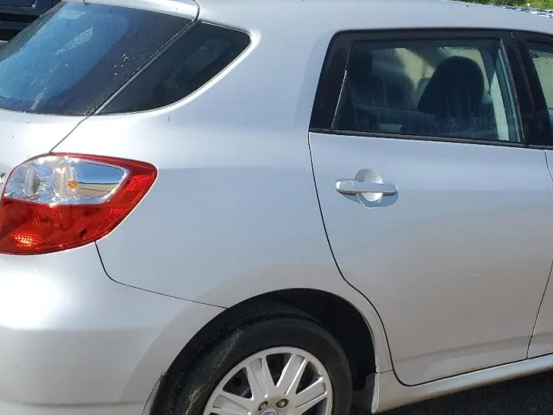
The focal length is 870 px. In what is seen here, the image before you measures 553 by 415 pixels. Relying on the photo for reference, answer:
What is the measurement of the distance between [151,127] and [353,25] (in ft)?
2.86

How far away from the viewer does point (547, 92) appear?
3500 millimetres

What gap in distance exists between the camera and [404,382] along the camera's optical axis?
3.20 metres

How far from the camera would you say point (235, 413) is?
111 inches

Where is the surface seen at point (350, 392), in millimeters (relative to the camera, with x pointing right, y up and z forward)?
(262, -654, 3052)

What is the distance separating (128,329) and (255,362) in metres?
0.47

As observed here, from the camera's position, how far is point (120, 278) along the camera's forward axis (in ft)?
8.29

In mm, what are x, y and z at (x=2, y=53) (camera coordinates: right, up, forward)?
(-1054, 590, 3540)

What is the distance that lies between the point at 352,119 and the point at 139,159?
799 mm

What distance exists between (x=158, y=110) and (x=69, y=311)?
2.14 ft

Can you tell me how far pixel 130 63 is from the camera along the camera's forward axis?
283cm

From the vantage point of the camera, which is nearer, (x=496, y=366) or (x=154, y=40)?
(x=154, y=40)

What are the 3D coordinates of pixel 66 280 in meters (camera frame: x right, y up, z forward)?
(-0.59, -0.21, 2.51)

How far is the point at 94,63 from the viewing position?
9.54 ft

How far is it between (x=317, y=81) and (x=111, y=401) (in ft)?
4.02

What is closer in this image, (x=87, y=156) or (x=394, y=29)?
(x=87, y=156)

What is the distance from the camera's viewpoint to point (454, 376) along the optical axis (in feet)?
10.9

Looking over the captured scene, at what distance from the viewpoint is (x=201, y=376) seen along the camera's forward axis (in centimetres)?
271

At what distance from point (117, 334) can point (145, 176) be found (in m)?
0.46

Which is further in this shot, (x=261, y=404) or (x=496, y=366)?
(x=496, y=366)

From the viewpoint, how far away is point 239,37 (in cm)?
288
